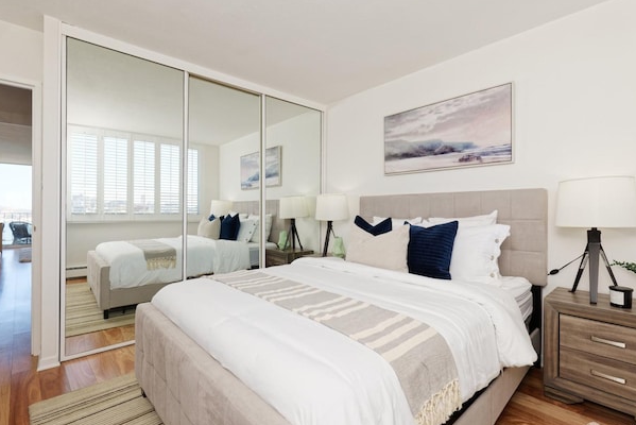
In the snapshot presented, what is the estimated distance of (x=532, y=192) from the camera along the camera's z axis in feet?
7.43

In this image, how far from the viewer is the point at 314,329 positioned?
1203 millimetres

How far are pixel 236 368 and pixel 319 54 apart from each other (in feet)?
8.40

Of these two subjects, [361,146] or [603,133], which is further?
[361,146]

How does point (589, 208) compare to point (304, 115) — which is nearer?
point (589, 208)

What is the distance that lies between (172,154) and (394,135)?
218 centimetres

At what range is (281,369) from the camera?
37.7 inches

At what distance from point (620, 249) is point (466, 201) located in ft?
3.22

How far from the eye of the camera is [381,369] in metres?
0.98

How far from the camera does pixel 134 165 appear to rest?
8.98 ft

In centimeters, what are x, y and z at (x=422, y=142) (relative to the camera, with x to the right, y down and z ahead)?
(100, -67, 299)

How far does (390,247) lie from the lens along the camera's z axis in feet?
7.45

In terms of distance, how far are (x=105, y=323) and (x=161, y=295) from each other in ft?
4.32

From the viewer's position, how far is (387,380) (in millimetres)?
962

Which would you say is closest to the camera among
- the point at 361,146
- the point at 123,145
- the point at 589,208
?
the point at 589,208

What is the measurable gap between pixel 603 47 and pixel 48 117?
385cm

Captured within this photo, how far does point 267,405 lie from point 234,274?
134 centimetres

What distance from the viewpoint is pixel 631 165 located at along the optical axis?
6.41ft

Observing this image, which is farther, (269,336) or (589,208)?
(589,208)

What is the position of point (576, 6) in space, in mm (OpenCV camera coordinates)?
(1731, -1380, 2101)

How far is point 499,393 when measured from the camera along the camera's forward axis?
1.58 meters

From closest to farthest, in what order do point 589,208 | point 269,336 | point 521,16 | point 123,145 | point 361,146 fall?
1. point 269,336
2. point 589,208
3. point 521,16
4. point 123,145
5. point 361,146

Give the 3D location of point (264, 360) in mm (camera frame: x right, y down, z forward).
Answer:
(-175, 487, 1014)
